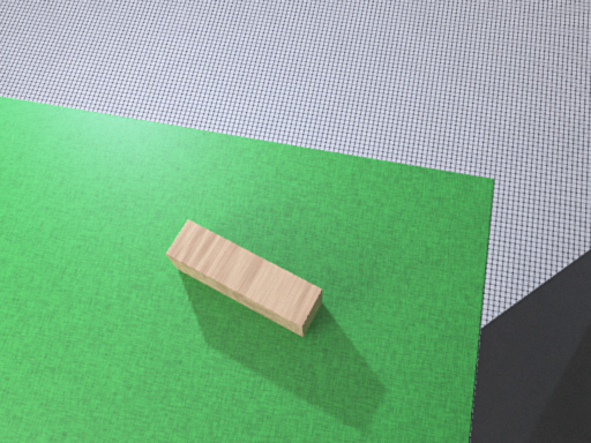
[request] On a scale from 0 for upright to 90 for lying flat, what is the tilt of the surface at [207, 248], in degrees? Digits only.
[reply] 90
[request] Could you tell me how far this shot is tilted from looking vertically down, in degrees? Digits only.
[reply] 21
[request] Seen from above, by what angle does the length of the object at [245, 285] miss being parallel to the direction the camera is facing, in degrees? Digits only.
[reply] 56
